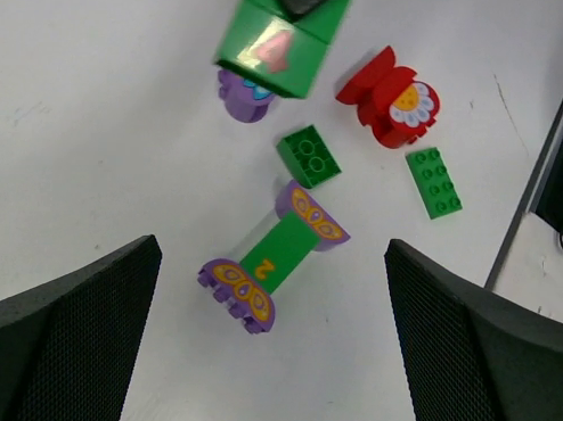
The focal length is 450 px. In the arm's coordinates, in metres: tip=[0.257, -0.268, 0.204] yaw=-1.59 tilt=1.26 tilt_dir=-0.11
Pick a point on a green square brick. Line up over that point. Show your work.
Green square brick: pixel (260, 39)
Going straight down, the gripper lands at: (207, 310)
Offset right in the picture ≈ -0.013 m (measured in the arm's xy plane; from this camera angle, the point appears right of the landing spot)
Offset up in the picture ≈ 0.057 m
Picture right, in the arm's axes = (cos(yaw), sin(yaw)) = (cos(-1.59), sin(-1.59)) = (-0.019, -1.000)
Picture up, in the arm's axes = (-sin(yaw), cos(yaw)) = (1.000, -0.019)
Move = offset right × picture right + offset up × picture up = -0.013 × (-0.019, -1.000) + 0.057 × (1.000, -0.019) = (0.057, 0.012) m
Goal = tip + move = (0.257, -0.268) + (0.057, 0.012) = (0.314, -0.256) m
Length of the move = √(0.057² + 0.012²) = 0.058 m
Lined up to begin with (within 0.02 m)? 0.058 ≥ 0.02, so no
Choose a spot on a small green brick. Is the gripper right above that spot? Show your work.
Small green brick: pixel (427, 166)
Going straight down, the gripper lands at: (207, 310)
Offset right in the picture ≈ 0.189 m
Offset up in the picture ≈ 0.137 m
Picture right, in the arm's axes = (cos(yaw), sin(yaw)) = (cos(-1.59), sin(-1.59)) = (-0.019, -1.000)
Picture up, in the arm's axes = (-sin(yaw), cos(yaw)) = (1.000, -0.019)
Move = offset right × picture right + offset up × picture up = 0.189 × (-0.019, -1.000) + 0.137 × (1.000, -0.019) = (0.133, -0.192) m
Goal = tip + move = (0.257, -0.268) + (0.133, -0.192) = (0.390, -0.460) m
Length of the move = √(0.133² + (-0.192)²) = 0.234 m
Lined up (within 0.02 m)? 0.234 ≥ 0.02, so no
